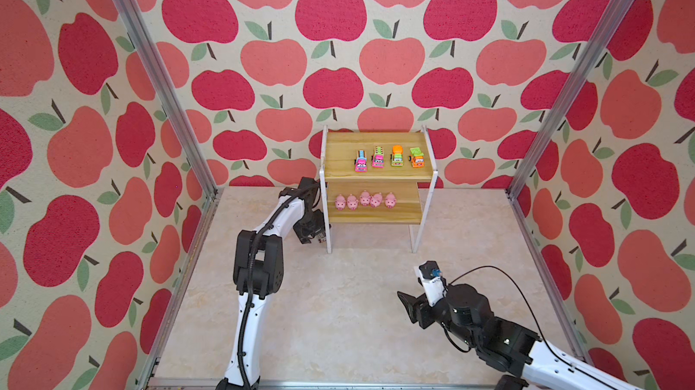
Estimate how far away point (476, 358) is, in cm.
83.6
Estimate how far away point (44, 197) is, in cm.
57.5
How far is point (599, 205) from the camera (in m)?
0.845
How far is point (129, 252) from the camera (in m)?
0.812
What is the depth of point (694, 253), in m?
0.614
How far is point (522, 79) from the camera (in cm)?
94.7
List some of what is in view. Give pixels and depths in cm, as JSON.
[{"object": "multicolour toy car", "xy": [416, 157], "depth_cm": 80.8}]
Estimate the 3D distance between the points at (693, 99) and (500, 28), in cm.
44.8
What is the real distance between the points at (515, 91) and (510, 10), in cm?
23.8
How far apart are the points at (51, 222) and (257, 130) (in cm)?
63.4
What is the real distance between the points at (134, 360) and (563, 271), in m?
1.259
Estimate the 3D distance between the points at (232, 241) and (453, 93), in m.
0.870
